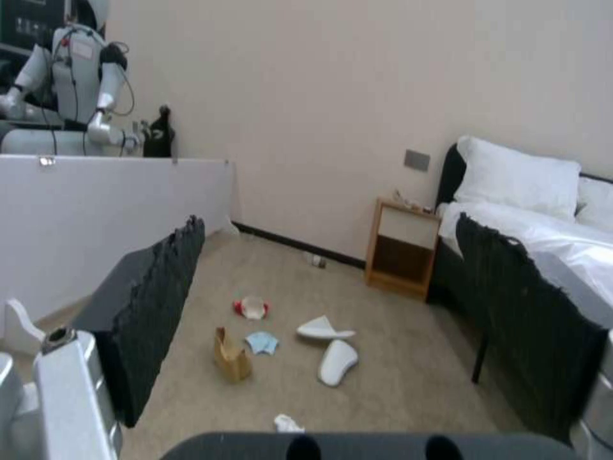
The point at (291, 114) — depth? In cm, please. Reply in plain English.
The camera is separated from the point at (291, 114) by 234.9 centimetres.
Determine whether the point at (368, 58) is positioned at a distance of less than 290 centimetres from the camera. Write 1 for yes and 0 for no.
1
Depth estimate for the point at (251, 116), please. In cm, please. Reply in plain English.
Relative to the camera, the point at (251, 116) sits at a depth of 239.2 centimetres.
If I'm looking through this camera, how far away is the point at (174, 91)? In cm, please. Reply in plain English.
The point at (174, 91) sits 245.3 centimetres from the camera.
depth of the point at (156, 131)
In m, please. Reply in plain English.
The point at (156, 131) is at a depth of 2.120 metres.
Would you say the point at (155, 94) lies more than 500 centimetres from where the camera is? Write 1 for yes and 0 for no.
0
